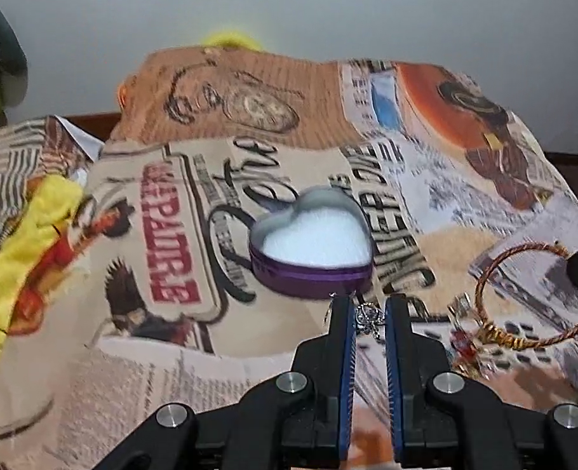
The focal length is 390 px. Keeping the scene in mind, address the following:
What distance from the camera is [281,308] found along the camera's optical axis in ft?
0.97

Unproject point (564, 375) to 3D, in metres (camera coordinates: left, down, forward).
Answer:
(-0.176, 0.099, 0.200)

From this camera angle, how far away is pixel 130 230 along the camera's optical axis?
0.33 metres

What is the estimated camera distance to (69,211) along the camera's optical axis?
0.48 metres

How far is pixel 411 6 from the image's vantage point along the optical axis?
125.4cm

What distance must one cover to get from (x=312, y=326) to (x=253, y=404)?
0.683ft

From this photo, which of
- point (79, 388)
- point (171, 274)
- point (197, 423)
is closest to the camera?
point (197, 423)

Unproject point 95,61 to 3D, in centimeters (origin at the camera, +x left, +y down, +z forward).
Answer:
(79.8, -64.6, 129.7)

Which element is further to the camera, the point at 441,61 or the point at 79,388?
the point at 441,61

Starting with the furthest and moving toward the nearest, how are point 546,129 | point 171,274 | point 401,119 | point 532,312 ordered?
point 546,129 > point 401,119 > point 171,274 > point 532,312

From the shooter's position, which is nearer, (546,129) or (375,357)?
(375,357)

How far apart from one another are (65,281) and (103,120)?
668 mm

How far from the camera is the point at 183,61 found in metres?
0.64

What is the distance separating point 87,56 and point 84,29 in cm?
11.2

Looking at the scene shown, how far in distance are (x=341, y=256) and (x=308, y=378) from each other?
0.22 m

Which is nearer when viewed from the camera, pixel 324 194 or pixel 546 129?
pixel 324 194

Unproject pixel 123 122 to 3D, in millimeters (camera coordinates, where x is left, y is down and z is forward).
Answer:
(268, -169, 561)

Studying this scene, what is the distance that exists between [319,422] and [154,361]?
19.6cm

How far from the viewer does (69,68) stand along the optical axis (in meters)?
1.30

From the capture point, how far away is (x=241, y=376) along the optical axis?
24.3 cm

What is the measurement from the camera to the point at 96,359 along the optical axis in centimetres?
23.7

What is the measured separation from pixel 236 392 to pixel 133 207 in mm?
206

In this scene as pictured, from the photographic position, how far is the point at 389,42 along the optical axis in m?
1.35
